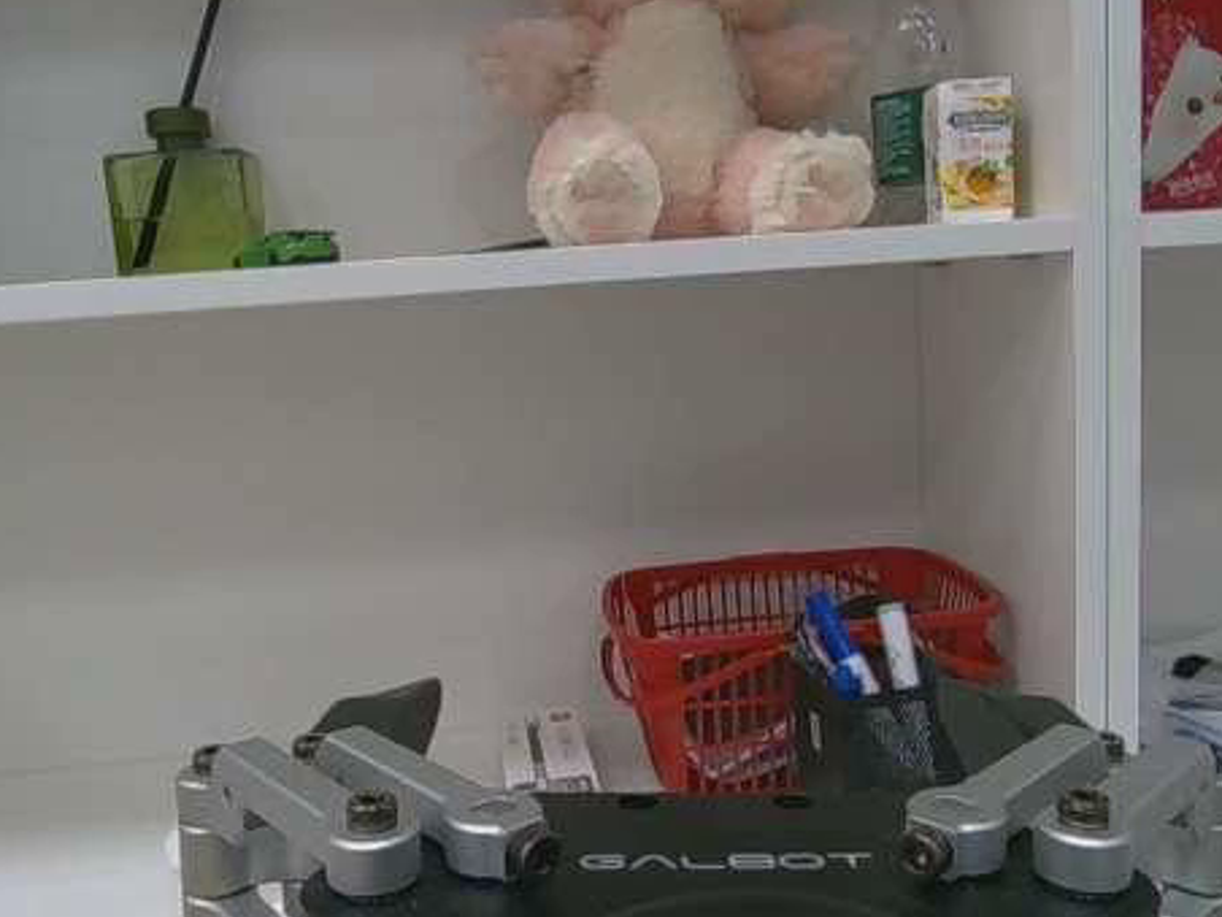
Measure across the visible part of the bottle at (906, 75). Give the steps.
True size ≈ 5.2 cm
Edge pixels: (871, 75), (958, 75)
Size in pixels = 958 - 871 = 87 px
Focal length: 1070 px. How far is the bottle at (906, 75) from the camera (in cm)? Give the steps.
Distance from the camera = focal length × true size / size in pixels = 1070 × 5.2 / 87 = 64.0 cm
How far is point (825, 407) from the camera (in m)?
0.81
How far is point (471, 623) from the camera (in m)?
0.80
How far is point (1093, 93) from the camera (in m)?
0.55
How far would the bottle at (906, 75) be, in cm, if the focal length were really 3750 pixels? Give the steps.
Distance from the camera = focal length × true size / size in pixels = 3750 × 5.2 / 87 = 224.1 cm
